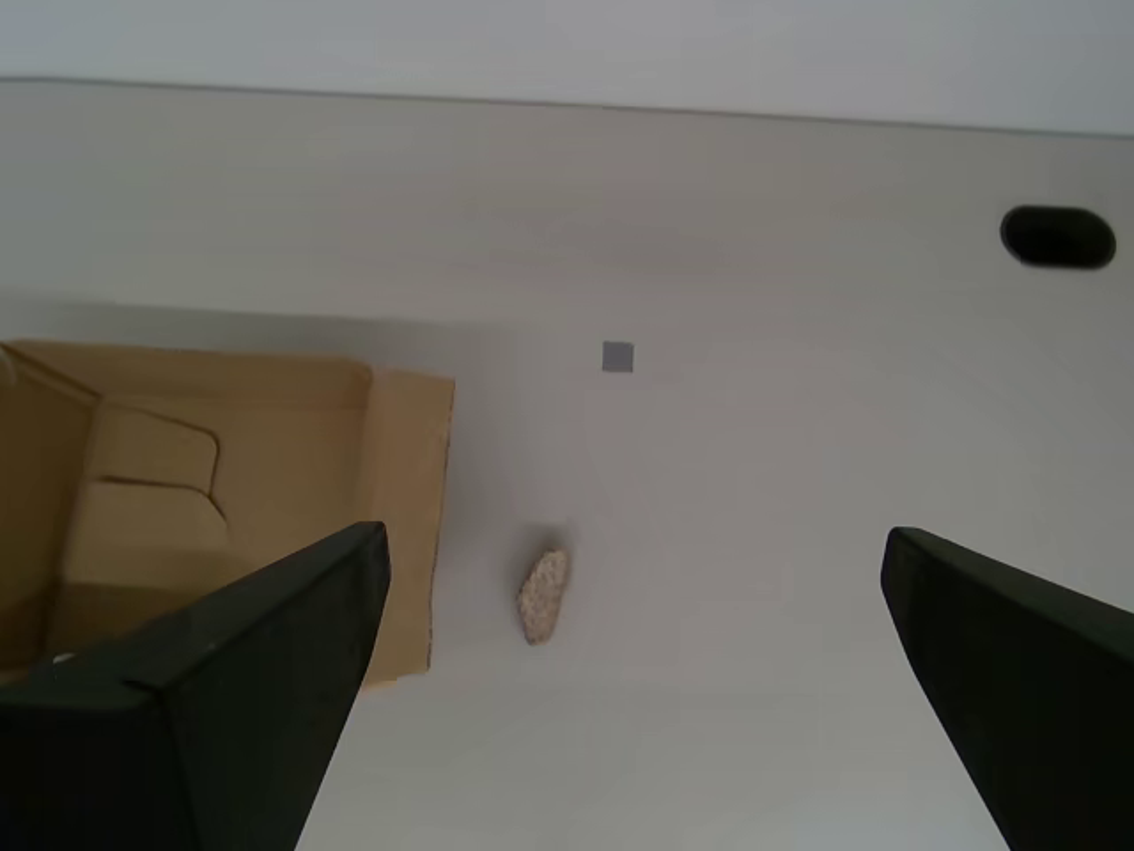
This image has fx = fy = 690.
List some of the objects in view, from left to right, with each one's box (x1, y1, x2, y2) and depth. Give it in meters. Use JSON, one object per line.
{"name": "open cardboard box", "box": [0, 342, 454, 684], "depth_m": 0.498}
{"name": "brown rock", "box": [517, 550, 571, 645], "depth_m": 0.472}
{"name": "small gray square", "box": [602, 340, 634, 372], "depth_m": 0.548}

